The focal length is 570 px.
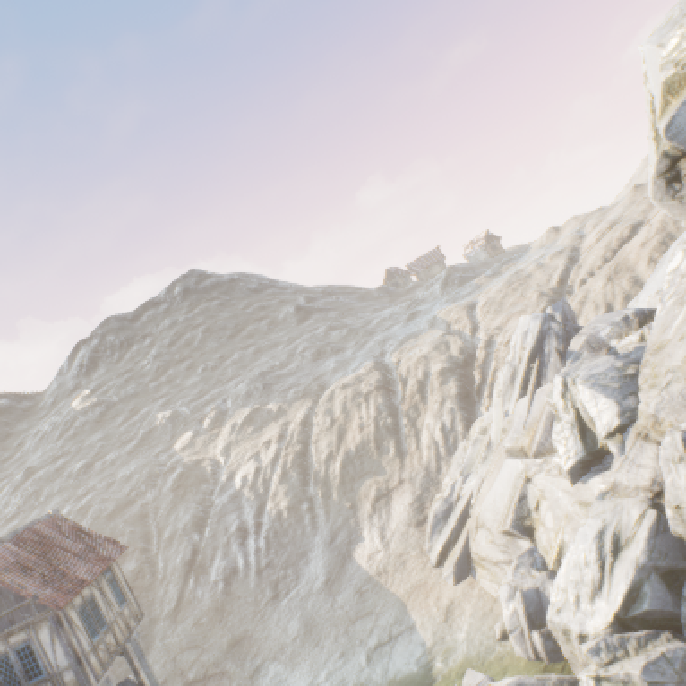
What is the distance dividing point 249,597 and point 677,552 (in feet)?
94.9

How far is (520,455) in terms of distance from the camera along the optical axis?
108 feet

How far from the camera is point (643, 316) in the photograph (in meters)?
29.8

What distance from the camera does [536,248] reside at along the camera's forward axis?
76.7m

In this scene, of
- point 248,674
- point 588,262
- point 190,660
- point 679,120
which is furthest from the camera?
point 588,262

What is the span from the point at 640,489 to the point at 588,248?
38.5 meters

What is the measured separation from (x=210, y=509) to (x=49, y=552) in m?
33.5

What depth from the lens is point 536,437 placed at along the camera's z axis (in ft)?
106

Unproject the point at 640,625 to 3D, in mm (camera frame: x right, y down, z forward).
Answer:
(9989, 9821, 21057)

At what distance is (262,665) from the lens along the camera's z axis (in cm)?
3477

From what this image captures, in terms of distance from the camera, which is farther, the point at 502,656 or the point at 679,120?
the point at 502,656

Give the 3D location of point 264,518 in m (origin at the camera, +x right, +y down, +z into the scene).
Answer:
(-7.01, 15.23, 48.16)

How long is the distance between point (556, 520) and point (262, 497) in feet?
95.5

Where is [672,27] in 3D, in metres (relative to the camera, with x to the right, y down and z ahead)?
(11.83, -11.52, 23.96)

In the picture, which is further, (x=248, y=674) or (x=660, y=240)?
(x=660, y=240)

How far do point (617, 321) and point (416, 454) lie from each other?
19.7 meters

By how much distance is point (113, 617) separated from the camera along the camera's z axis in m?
21.5

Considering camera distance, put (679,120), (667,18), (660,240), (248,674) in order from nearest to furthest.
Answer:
(679,120) < (667,18) < (248,674) < (660,240)

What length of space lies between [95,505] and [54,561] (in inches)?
1746

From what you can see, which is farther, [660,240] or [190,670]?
[660,240]

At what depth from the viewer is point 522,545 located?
2997 cm

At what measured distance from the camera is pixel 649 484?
23.9 metres

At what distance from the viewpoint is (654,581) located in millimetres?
21179
